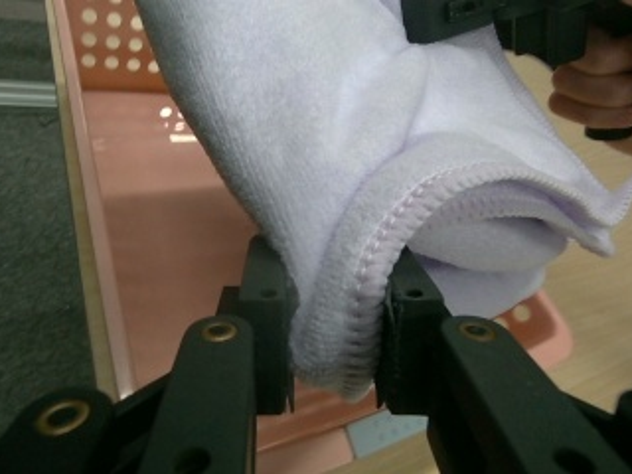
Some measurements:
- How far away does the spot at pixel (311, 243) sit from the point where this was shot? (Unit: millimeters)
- Maybe 93 millimeters.
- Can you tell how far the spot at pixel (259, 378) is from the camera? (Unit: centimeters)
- 7.8 centimeters.
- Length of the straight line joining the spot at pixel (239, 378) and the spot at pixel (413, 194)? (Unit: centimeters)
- That's roughly 5.4 centimeters.
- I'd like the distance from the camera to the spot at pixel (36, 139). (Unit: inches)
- It's roughly 38.8 inches from the lens.
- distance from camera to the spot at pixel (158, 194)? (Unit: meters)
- Depth: 0.268 meters.
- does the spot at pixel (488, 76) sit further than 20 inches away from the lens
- no
